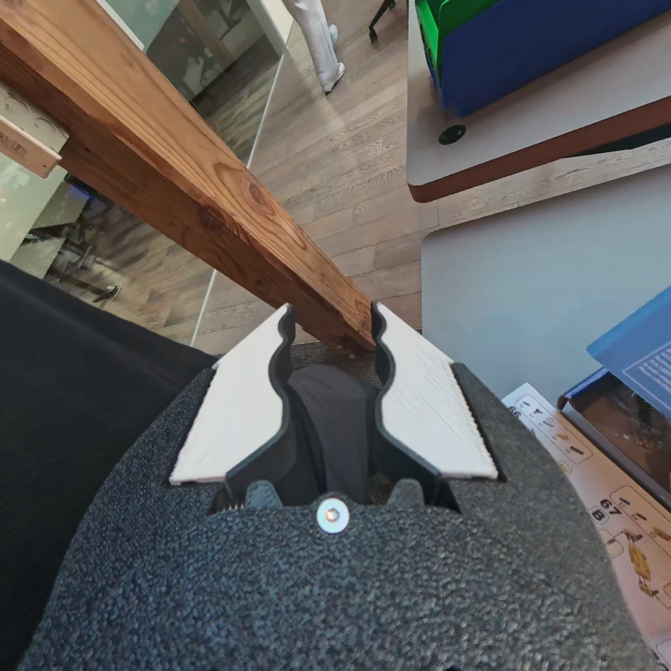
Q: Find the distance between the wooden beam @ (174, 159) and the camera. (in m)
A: ~0.491m.
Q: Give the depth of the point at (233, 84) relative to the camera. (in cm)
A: ~387.8cm.
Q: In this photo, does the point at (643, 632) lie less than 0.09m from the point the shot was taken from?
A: Nope.
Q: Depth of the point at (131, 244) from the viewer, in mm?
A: ~3701mm.
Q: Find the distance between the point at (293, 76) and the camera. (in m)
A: ~2.945m.
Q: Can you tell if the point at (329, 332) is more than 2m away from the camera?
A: Nope.
